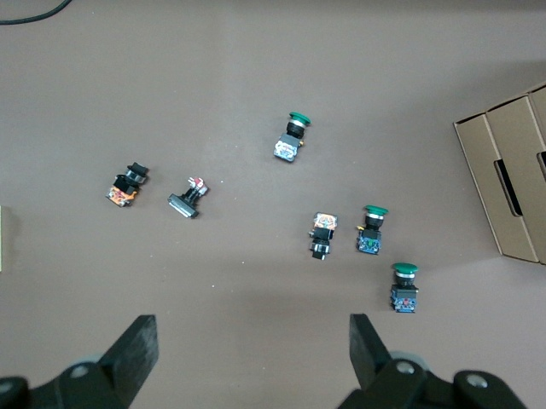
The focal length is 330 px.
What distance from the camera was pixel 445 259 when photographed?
1.844 ft

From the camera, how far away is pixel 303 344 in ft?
1.884

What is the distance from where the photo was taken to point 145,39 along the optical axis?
573mm

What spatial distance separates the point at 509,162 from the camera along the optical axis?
0.461 meters

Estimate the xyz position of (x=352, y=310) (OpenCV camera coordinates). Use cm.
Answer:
(13.4, 18.1, 57.0)

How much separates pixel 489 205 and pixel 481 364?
10.79 inches

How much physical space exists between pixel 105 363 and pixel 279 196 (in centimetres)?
46.6

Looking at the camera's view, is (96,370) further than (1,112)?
No

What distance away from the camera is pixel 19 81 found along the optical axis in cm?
58.3

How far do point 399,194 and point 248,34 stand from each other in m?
0.379

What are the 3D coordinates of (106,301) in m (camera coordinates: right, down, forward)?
(-0.302, 0.171, 0.586)

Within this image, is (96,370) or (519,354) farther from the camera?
(519,354)

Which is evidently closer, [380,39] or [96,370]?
[96,370]

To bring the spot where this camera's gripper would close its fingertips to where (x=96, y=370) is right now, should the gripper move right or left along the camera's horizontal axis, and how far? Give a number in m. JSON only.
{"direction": "left", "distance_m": 0.047}

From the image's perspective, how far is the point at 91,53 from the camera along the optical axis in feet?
1.894

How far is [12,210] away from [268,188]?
0.463 meters

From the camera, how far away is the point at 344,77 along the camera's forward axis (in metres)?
0.562

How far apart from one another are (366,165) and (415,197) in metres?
0.100

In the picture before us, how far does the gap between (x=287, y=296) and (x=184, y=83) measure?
0.412m

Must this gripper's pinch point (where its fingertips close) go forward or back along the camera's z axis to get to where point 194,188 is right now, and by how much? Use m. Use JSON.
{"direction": "forward", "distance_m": 0.393}

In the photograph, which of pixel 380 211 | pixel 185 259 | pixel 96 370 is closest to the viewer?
pixel 96 370

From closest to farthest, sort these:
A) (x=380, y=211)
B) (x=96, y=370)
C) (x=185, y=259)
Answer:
1. (x=96, y=370)
2. (x=380, y=211)
3. (x=185, y=259)

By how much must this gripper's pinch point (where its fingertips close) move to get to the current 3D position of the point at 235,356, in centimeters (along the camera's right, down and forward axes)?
(-6.0, 20.6, 41.5)

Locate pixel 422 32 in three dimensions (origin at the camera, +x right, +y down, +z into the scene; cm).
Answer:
(25.0, -29.4, 55.5)

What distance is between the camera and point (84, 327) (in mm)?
589

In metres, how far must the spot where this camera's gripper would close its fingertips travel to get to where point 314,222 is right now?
0.413

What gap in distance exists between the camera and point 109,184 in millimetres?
581
